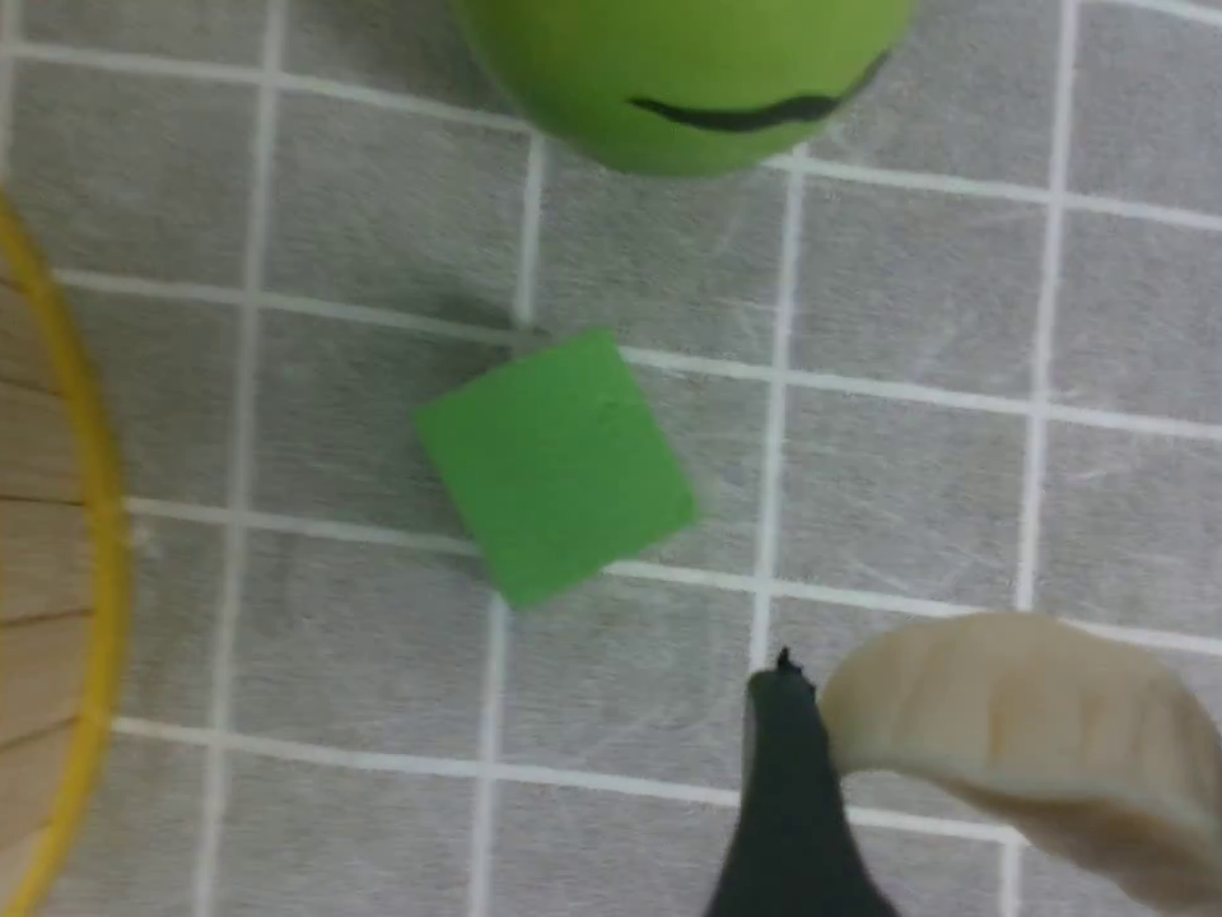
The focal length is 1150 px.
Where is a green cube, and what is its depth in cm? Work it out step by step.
Location: (542, 441)
Edge pixels: (505, 366), (607, 563)
Apparent span = sqrt((607 - 505)^2 + (563 - 366)^2) = 222 px
Physical span: about 3.4 cm
Distance from the camera = focal length * physical span / apparent span = 1150 * 3.4 / 222 = 17.6 cm
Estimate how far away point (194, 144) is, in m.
0.213
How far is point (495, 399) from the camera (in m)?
0.179
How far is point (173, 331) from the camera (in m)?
0.212
